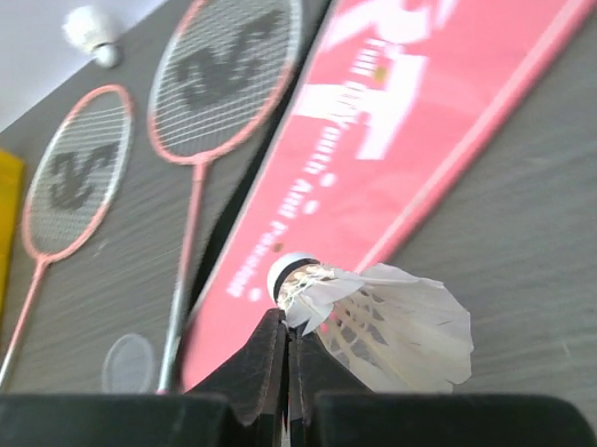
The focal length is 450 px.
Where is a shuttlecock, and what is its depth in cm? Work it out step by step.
Position in the image: (392, 325)
Edge pixels: (285, 314), (471, 340)
Size in the image = √((471 - 285)² + (340 - 314)²) = 188 px
Actual size ≈ 5.9 cm
Depth = focal length × actual size / size in the image = 450 × 5.9 / 188 = 14.1 cm
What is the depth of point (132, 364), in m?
0.419
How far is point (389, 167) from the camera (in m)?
0.305
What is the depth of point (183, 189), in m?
0.449
